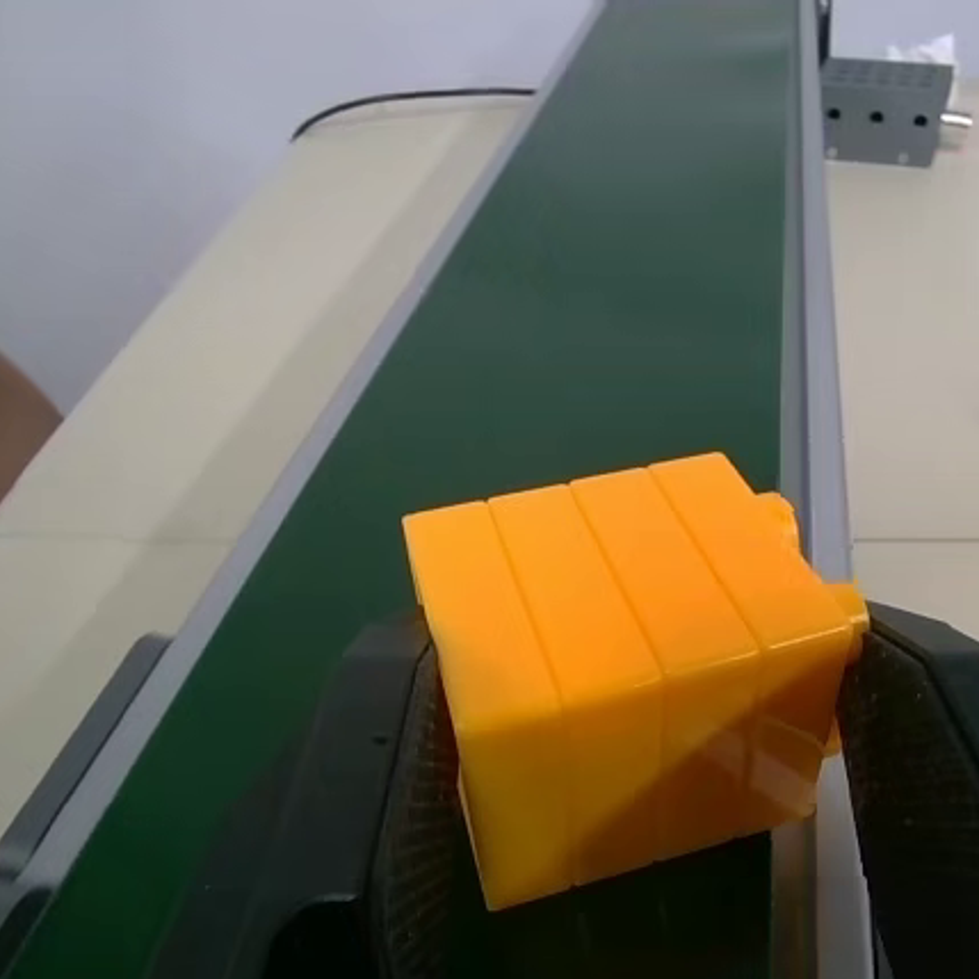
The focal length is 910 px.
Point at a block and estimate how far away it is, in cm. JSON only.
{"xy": [619, 662], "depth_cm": 8.6}
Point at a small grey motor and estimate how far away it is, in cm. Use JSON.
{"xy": [886, 103], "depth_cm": 40.8}
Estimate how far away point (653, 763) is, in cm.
8.9
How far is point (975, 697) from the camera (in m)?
0.074
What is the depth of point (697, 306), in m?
0.181
